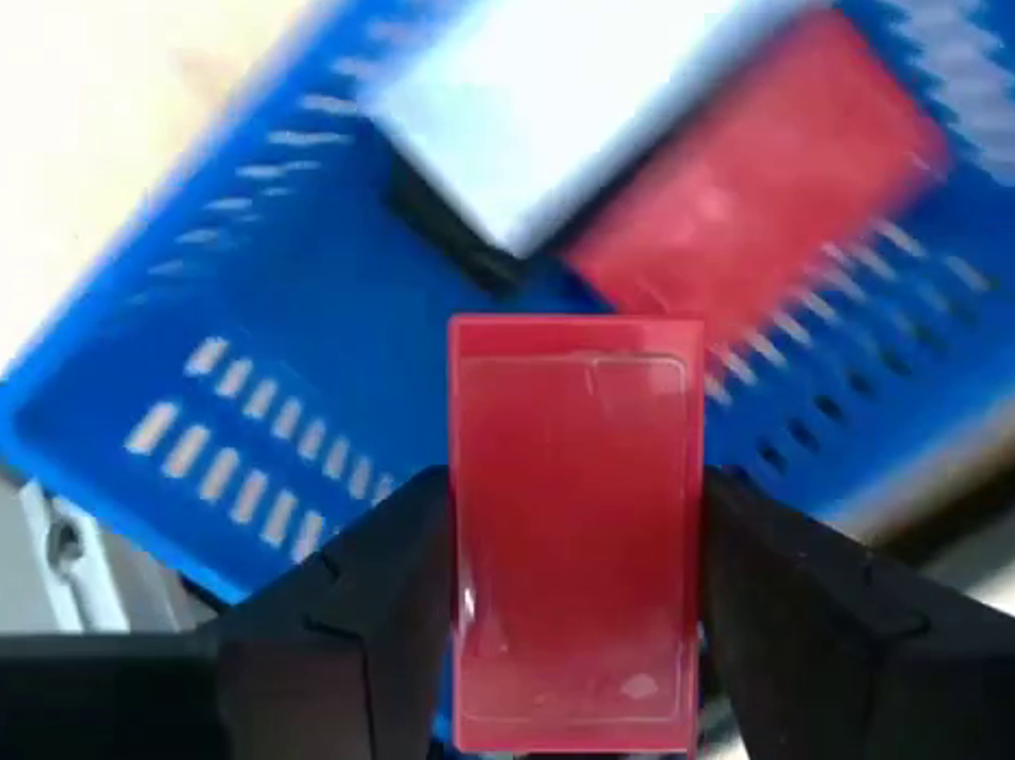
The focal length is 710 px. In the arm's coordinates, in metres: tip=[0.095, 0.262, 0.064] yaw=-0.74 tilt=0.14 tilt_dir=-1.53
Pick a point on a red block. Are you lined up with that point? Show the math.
Red block: at (577, 524)
Spot straight below the gripper: (567, 493)
Error right in the image ~ -0.001 m
Error up in the image ~ 0.002 m
Image right, in the arm's axes = (cos(yaw), sin(yaw)) = (cos(-0.74), sin(-0.74)) = (0.738, -0.674)
Image up, in the arm's axes = (-sin(yaw), cos(yaw)) = (0.674, 0.738)
Move = error right * image right + error up * image up = -0.001 * (0.738, -0.674) + 0.002 * (0.674, 0.738) = (0.001, 0.002) m
Goal = tip + move = (0.095, 0.262) + (0.001, 0.002) = (0.096, 0.264) m
Distance to move = sqrt(0.001**2 + 0.002**2) = 0.002 m
Lined up (within 0.02 m)? 0.002 < 0.02, so yes
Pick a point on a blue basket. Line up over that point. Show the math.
Blue basket: at (237, 415)
Spot straight below the gripper: (567, 493)
Error right in the image ~ -0.061 m
Error up in the image ~ -0.009 m (measured in the arm's xy plane; from this camera angle, the point appears above the landing spot)
Image right, in the arm's axes = (cos(yaw), sin(yaw)) = (cos(-0.74), sin(-0.74)) = (0.738, -0.674)
Image up, in the arm's axes = (-sin(yaw), cos(yaw)) = (0.674, 0.738)
Move = error right * image right + error up * image up = -0.061 * (0.738, -0.674) + (-0.009) * (0.674, 0.738) = (-0.051, 0.034) m
Goal = tip + move = (0.095, 0.262) + (-0.051, 0.034) = (0.044, 0.296) m
Distance to move = sqrt((-0.051)**2 + 0.034**2) = 0.061 m
Lined up before moving (within 0.02 m)? 0.061 >= 0.02, so no
